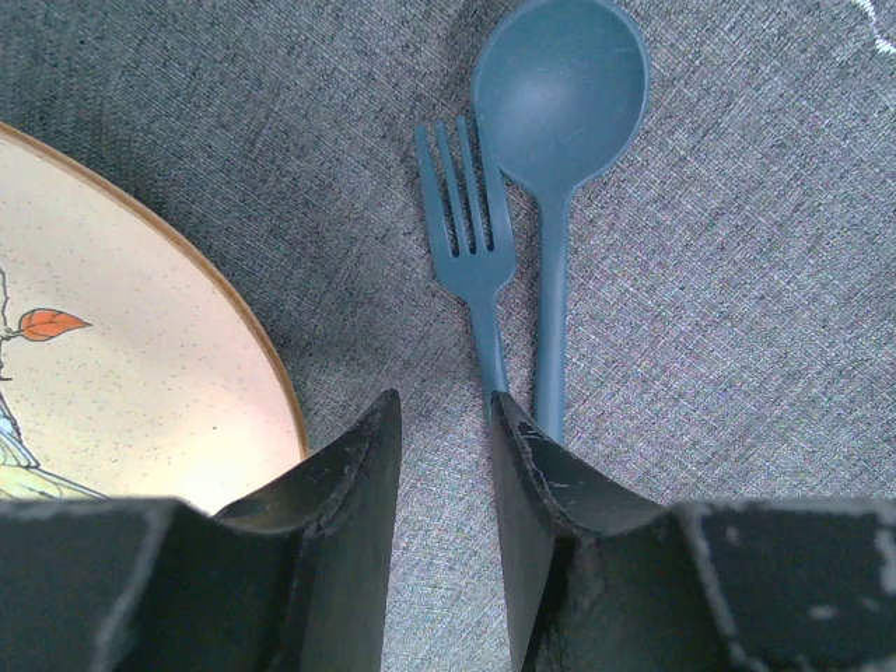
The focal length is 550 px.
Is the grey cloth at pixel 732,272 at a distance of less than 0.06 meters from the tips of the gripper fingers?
no
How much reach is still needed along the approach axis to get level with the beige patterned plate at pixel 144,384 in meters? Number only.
0.009
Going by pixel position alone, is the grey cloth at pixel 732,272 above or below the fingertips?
above
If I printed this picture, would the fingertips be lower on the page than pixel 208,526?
no
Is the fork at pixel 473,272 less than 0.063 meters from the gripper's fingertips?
yes
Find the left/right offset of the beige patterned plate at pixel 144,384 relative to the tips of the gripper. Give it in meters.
0.087 to the left
